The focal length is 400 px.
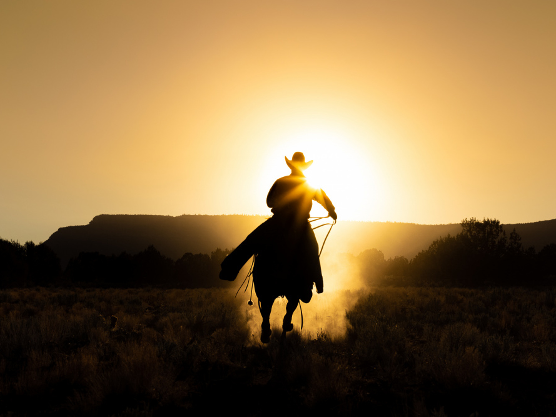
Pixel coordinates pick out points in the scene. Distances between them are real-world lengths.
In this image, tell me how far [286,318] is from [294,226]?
4.90 ft

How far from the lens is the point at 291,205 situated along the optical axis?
6.61 meters

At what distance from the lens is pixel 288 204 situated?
21.7ft

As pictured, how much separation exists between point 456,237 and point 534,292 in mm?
31476

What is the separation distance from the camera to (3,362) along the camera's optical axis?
548 centimetres

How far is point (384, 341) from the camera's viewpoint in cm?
627

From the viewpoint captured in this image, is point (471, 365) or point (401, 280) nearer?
point (471, 365)

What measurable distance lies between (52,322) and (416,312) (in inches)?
348

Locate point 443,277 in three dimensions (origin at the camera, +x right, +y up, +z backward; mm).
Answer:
(17589, -7339, -41874)

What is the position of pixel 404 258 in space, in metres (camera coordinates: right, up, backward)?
(16.89, -6.70, -52.68)

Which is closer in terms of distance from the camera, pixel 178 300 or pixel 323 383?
pixel 323 383

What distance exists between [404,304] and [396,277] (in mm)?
31553

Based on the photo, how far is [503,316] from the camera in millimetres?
9653

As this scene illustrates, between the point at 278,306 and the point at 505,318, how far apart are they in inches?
249

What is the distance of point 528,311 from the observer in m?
10.7

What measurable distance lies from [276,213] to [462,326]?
4.37m

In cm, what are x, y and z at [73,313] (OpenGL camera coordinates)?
(-592, -305, -1170)

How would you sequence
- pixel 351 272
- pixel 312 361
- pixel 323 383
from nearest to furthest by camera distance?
pixel 323 383 < pixel 312 361 < pixel 351 272

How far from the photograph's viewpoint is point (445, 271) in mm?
42391

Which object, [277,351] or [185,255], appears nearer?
[277,351]

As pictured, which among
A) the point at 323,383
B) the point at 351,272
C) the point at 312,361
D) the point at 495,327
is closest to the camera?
the point at 323,383

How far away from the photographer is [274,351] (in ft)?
19.7

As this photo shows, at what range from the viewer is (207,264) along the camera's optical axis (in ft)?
193
